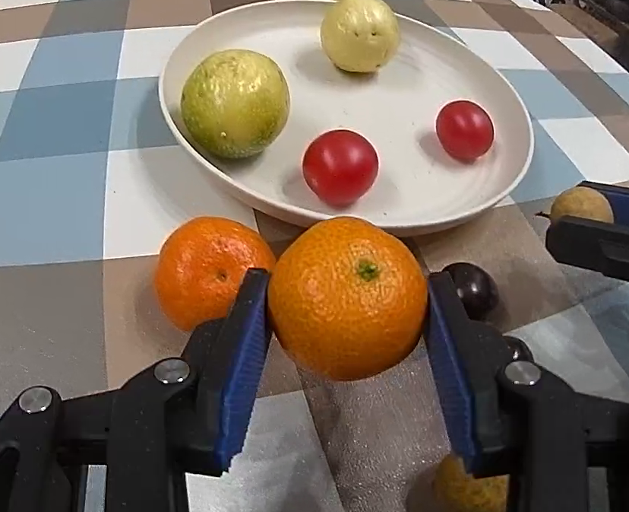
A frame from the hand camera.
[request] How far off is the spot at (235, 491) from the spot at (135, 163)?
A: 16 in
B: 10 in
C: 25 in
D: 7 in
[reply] D: 7 in
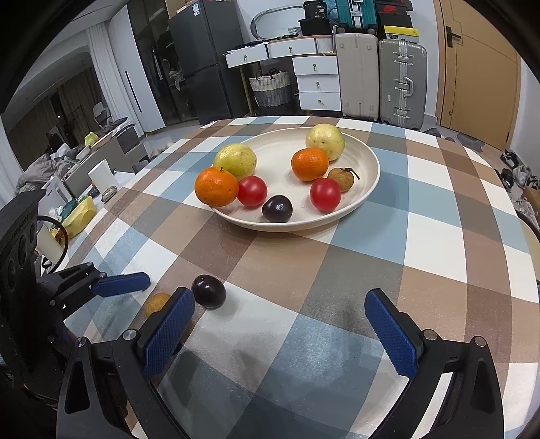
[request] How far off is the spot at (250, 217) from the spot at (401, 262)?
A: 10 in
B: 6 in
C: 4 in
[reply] B: 6 in
